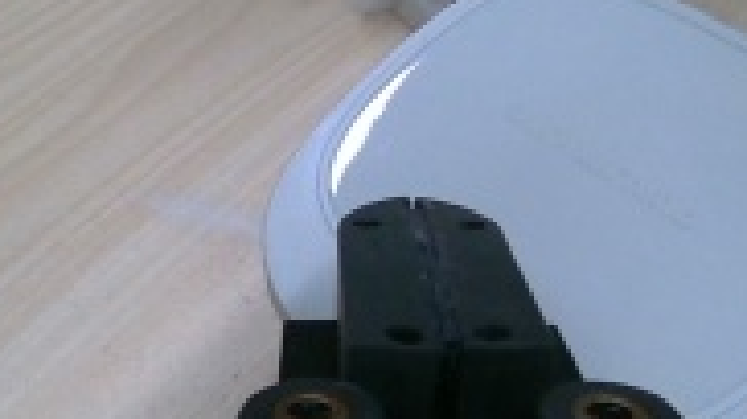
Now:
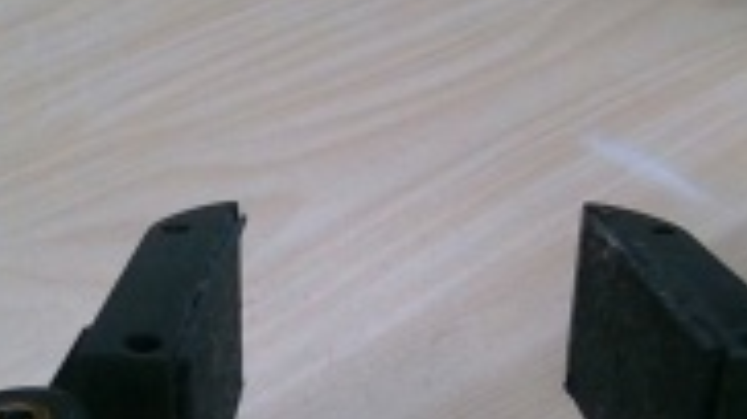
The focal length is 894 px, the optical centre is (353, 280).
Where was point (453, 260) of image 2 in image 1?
out of view
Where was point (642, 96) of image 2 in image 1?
[214, 134]
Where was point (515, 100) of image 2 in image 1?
[70, 177]
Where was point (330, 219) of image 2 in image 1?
out of view
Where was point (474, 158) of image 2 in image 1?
[21, 259]
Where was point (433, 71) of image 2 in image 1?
out of view
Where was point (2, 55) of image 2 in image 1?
out of view
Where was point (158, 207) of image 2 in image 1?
out of view
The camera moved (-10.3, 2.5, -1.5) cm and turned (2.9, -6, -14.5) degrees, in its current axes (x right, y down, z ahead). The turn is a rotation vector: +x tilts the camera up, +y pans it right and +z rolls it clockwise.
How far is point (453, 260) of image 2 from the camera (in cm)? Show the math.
Match in image 1: out of view, so can't triangulate
Estimated depth ≈ 25.5 cm
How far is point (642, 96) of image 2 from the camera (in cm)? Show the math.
Match in image 1: (214, 134)
Lens distortion: small
With the camera's turn undone = (214, 134) rotated by (-2.9, 6, 14.5) degrees = (343, 163)
Shift in x = 343 - 642 = -299 px
Pixels from centre = 343 - 353 = -10 px
Depth = (focal length × move right - pixels from centre × move ahead) / shift = (894 × (-10.3) - (-10) × (-1.5)) / (-299) = (-9208.2 - 15) / (-299) = -9223.2 / (-299) = 30.8 cm
